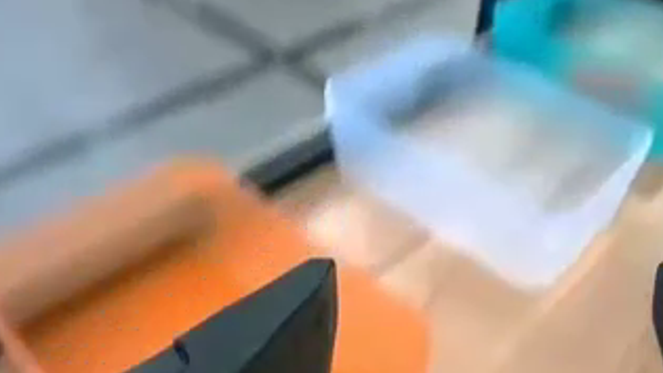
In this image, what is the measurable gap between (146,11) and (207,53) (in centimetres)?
37.5

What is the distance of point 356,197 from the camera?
45.3cm

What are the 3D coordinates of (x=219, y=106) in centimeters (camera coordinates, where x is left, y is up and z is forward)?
(31.3, 23.3, 206.0)

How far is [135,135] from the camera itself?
195.1 centimetres

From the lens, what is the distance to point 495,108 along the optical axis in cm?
51.1

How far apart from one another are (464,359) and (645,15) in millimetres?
373

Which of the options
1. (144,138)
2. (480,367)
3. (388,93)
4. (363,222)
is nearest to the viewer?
(480,367)

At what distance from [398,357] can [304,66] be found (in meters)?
1.987

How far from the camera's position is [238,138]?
194.6 cm

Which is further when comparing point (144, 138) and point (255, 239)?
point (144, 138)

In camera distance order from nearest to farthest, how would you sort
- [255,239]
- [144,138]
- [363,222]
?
[255,239], [363,222], [144,138]

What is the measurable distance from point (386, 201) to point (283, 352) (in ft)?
1.200

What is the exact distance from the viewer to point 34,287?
366 millimetres

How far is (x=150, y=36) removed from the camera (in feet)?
7.821

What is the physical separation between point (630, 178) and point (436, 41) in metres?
0.174

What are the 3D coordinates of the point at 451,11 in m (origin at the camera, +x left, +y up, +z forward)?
(-0.459, 0.665, 2.548)

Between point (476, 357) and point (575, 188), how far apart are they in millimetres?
164

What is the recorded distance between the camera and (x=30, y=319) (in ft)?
1.213

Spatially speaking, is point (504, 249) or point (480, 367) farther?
point (504, 249)

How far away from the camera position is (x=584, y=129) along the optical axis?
0.459 meters

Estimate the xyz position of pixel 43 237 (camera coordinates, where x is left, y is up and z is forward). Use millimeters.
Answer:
(136, -24, 356)

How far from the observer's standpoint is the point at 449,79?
1.667ft

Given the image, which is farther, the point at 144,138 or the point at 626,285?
the point at 144,138
